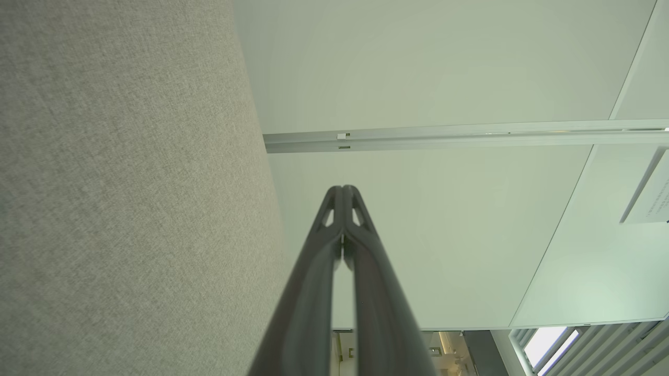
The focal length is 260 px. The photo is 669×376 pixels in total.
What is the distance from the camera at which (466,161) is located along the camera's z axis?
72.7 cm

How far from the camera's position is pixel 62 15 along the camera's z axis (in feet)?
0.360

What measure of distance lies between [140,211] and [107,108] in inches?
2.48

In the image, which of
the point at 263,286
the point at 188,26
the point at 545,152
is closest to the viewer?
the point at 188,26

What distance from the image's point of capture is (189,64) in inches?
8.19

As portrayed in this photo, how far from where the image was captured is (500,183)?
2.514 ft

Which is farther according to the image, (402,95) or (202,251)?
(402,95)

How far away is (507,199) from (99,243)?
94.8 cm

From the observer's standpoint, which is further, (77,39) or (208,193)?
(208,193)

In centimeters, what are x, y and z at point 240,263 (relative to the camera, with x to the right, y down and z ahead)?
(-10.7, 9.6, 28.8)

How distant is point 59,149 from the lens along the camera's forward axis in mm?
111

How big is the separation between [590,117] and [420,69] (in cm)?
50.8

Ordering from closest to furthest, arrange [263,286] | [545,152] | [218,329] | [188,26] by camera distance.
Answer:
[188,26]
[218,329]
[263,286]
[545,152]

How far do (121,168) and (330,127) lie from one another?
1.853ft

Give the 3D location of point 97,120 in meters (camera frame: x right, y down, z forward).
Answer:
(-0.124, -0.031, 0.129)

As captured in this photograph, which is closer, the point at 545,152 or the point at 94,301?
the point at 94,301

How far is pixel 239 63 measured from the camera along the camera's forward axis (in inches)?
12.18

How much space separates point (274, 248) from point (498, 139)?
655 millimetres

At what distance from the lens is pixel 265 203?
385 mm

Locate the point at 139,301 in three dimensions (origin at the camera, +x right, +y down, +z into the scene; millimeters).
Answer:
(-122, 77, 154)

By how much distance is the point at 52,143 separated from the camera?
108mm

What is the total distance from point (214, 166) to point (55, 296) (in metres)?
0.149

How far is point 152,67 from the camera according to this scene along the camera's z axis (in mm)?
167
